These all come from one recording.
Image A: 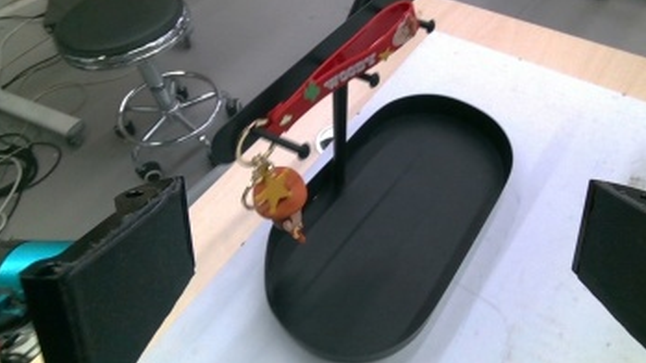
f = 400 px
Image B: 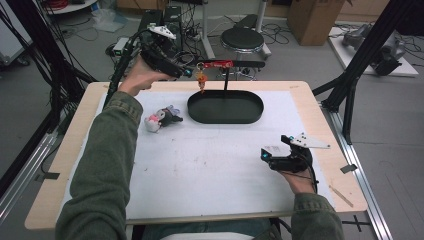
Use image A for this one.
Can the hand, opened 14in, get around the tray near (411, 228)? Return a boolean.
True
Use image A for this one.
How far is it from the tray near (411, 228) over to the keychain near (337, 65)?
About 8.1in.
